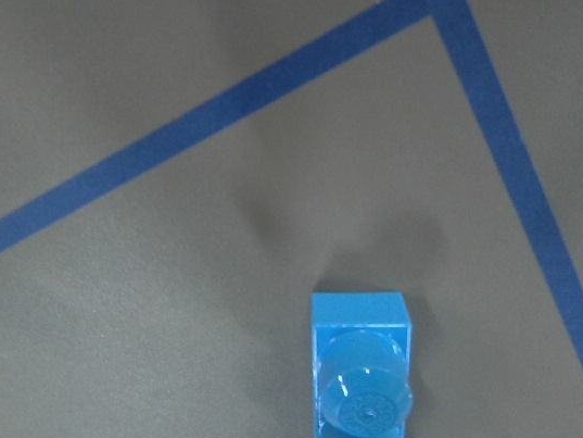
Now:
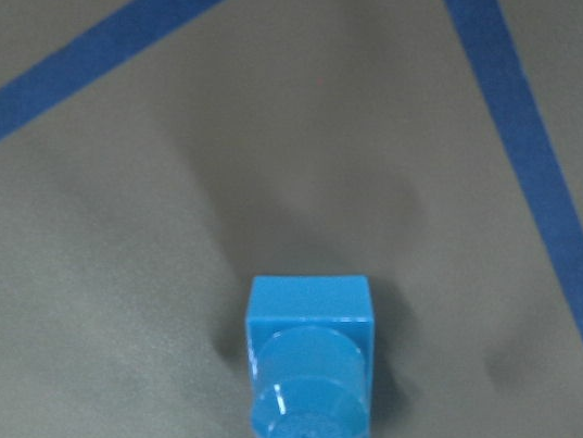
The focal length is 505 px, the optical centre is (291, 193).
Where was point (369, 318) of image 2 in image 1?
[406, 324]
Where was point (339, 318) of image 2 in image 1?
[383, 325]
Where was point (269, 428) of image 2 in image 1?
[337, 408]
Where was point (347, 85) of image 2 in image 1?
[391, 147]
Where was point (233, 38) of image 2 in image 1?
[307, 114]
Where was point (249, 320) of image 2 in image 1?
[314, 326]
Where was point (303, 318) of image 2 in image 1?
[357, 325]
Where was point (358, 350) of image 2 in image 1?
[399, 349]
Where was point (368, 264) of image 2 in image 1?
[403, 283]
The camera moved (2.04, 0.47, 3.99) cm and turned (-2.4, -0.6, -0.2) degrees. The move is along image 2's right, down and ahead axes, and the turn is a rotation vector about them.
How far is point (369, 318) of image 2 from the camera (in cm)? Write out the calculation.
In image 1: (406, 324)
Lens distortion: small
Without the rotation = (406, 324) rotated by (2.4, 0.6, 0.2) degrees = (410, 302)
Shift in x = 410 - 369 = 41 px
Pixels from centre = 410 - 291 = 119 px
Depth = (focal length * move right - pixels from centre * move ahead) / shift = (505 * 2.04 - 119 * 3.99) / 41 = (1030.2 - 474.81) / 41 = 555.39 / 41 = 13.5 cm
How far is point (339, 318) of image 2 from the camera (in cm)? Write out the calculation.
In image 1: (383, 325)
Lens distortion: small
Without the rotation = (383, 325) rotated by (2.4, 0.6, 0.2) degrees = (387, 303)
Shift in x = 387 - 339 = 48 px
Pixels from centre = 387 - 291 = 96 px
Depth = (focal length * move right - pixels from centre * move ahead) / shift = (505 * 2.04 - 96 * 3.99) / 48 = (1030.2 - 383.04) / 48 = 647.16 / 48 = 13.5 cm
